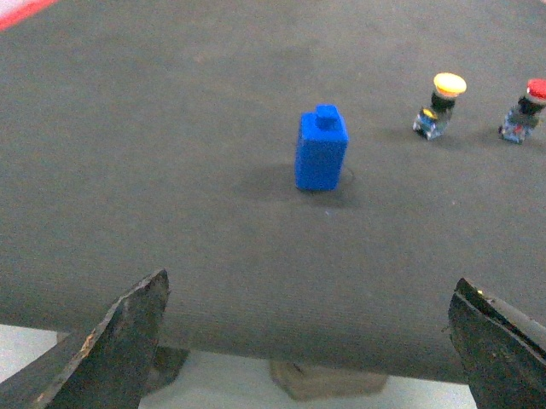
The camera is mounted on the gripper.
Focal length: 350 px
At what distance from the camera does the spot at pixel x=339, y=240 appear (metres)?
approx. 0.348 m
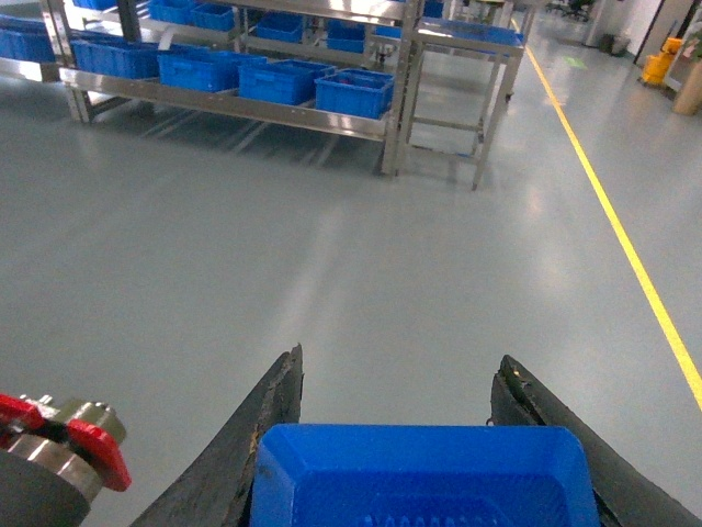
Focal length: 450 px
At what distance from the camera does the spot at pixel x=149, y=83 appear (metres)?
approx. 2.414 m
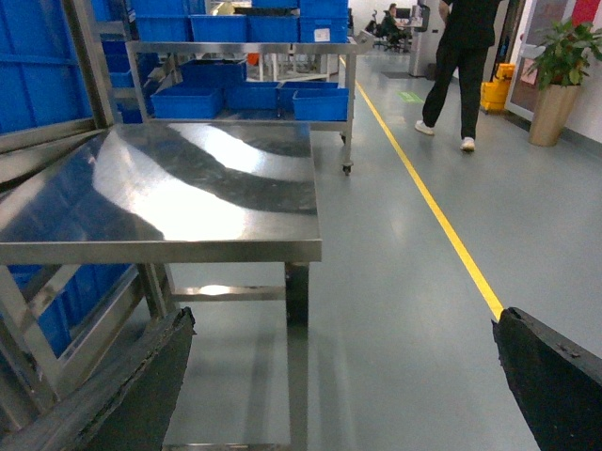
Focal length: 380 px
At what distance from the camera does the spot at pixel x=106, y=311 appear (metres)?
approx. 1.118 m
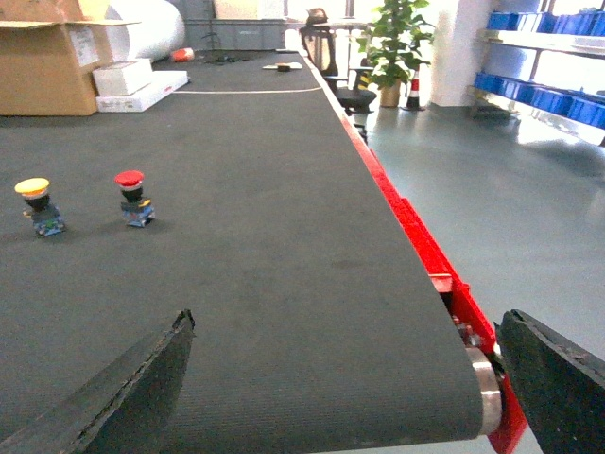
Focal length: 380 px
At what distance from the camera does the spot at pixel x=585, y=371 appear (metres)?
approx. 0.078 m
